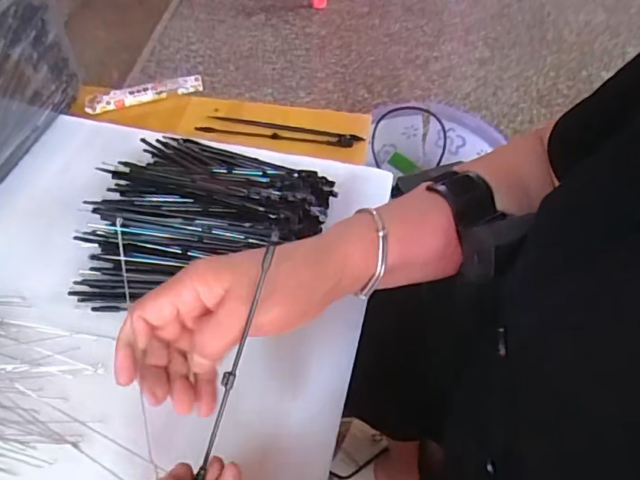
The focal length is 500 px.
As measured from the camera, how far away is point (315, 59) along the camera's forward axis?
55.64 inches

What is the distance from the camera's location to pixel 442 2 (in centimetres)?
158.6

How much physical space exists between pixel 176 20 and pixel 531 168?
1.50 meters

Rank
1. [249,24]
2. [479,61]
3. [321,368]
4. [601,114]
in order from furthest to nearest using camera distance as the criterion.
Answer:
[249,24] > [479,61] > [321,368] > [601,114]

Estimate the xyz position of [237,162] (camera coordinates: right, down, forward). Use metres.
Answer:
(-0.080, -0.076, 0.489)

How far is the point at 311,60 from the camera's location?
1.41 metres

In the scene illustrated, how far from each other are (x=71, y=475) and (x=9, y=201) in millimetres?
276

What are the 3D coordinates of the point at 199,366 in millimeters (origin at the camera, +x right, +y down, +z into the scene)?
(-74, 78, 308)

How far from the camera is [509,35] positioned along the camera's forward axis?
1478 mm

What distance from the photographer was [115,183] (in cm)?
46.9

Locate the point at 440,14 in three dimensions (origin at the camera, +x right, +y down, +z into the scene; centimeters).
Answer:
(36.8, -69.1, 153.3)

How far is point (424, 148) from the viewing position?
0.87 meters

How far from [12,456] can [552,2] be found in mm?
1723

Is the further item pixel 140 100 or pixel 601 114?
pixel 140 100

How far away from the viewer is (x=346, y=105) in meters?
1.32

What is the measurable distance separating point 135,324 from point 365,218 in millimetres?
164

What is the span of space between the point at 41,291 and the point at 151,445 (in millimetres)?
170

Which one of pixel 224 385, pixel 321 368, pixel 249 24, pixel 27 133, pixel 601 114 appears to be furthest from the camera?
pixel 249 24

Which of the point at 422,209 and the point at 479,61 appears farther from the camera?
the point at 479,61

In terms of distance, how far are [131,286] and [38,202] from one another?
5.68 inches

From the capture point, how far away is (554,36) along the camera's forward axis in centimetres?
144.1

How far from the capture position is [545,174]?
0.35m

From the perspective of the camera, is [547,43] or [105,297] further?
[547,43]
